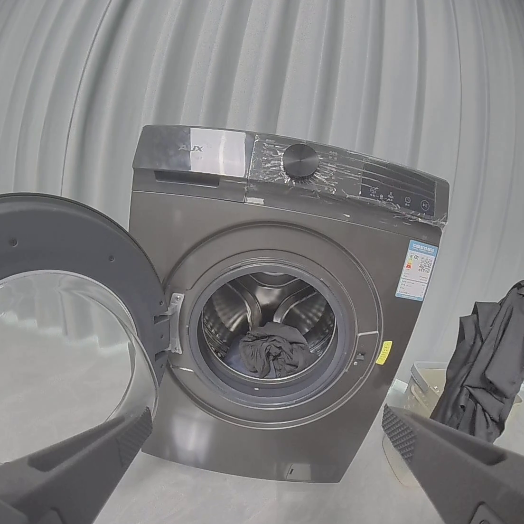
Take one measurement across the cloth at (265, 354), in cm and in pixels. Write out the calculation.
True size ≈ 17.4 cm
Edge pixels: (243, 364), (304, 338)
Size in the image = √((304 − 243)² + (364 − 338)²) = 66 px
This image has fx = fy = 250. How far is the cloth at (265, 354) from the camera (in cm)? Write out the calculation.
Depth = focal length × true size / size in the image = 250 × 17.4 / 66 = 65.9 cm
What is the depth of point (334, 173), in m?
0.383
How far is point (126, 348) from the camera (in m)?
0.336
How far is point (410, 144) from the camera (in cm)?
80.6
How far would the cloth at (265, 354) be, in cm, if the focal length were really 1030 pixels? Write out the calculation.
Depth = focal length × true size / size in the image = 1030 × 17.4 / 66 = 271.5 cm
